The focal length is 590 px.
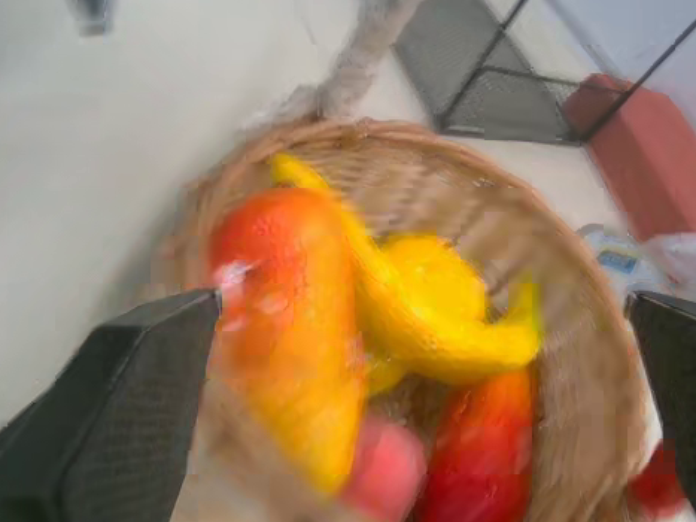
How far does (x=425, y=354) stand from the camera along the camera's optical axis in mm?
264

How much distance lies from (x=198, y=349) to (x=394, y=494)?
0.144m

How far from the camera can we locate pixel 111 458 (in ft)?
0.210

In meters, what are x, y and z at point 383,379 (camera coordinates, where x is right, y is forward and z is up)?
(0.017, 0.271, -0.054)

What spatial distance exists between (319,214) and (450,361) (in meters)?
0.097

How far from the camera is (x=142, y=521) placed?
0.234 feet

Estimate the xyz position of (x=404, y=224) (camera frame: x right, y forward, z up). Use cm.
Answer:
(3.1, 32.0, 2.0)

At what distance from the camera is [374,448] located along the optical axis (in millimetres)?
222

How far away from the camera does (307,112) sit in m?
0.250

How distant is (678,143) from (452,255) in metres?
0.365

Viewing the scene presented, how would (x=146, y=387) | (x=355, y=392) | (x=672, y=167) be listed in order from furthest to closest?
1. (x=672, y=167)
2. (x=355, y=392)
3. (x=146, y=387)

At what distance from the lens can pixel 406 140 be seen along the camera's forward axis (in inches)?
10.94

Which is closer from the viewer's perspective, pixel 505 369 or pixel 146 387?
pixel 146 387

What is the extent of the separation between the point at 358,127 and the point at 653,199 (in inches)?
13.95

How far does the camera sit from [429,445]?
0.258m

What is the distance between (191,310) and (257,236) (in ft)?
0.366

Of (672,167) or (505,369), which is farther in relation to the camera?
(672,167)

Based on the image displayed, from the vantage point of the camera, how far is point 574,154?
567 millimetres

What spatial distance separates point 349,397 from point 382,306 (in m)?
0.069

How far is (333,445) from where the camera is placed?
0.627 feet

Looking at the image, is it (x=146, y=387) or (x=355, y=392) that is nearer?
(x=146, y=387)

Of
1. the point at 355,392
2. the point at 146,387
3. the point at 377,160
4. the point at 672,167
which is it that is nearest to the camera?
the point at 146,387

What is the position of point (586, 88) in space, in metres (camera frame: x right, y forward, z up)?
(0.238, 0.571, 0.172)
